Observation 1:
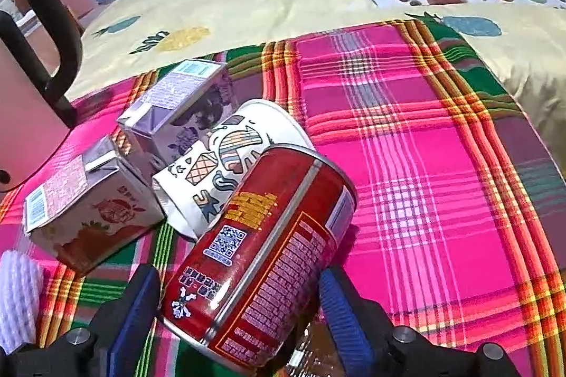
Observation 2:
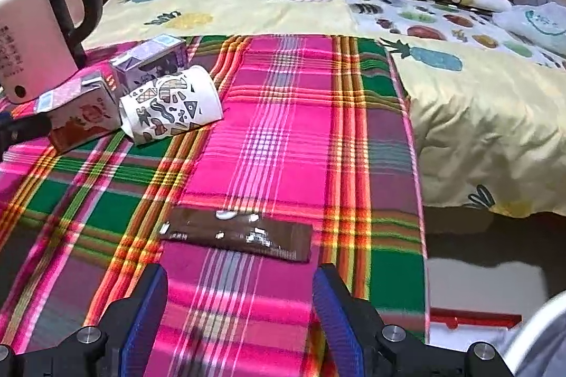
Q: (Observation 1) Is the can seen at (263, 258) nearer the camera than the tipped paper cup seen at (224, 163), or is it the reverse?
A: the can
